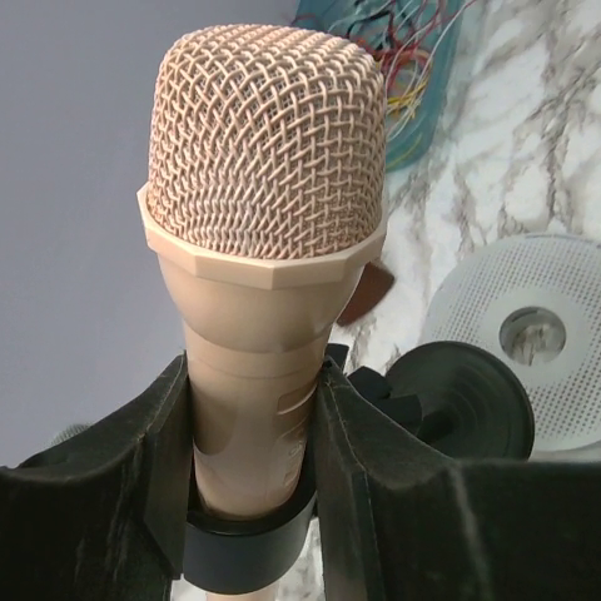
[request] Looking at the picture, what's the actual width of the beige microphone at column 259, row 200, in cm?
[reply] 3.5
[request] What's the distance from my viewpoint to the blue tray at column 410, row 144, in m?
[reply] 0.608
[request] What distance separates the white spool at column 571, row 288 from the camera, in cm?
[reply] 43.0
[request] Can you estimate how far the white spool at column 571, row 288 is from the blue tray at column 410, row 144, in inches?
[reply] 10.8
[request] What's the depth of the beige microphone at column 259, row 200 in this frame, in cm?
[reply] 7.4
